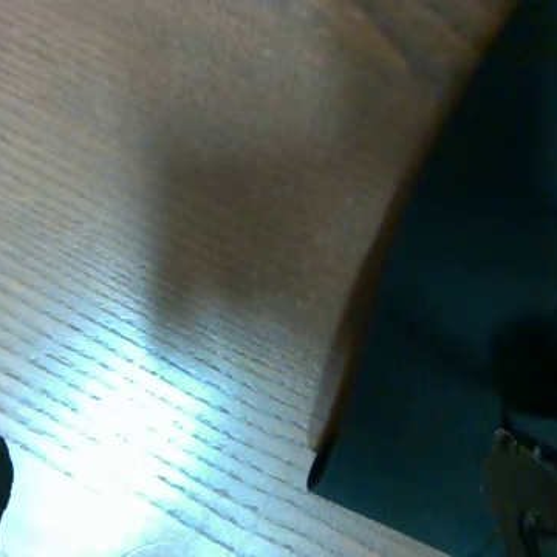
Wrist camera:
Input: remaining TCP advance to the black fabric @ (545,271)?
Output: 8.0 cm
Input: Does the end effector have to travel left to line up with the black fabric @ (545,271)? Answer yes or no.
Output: No
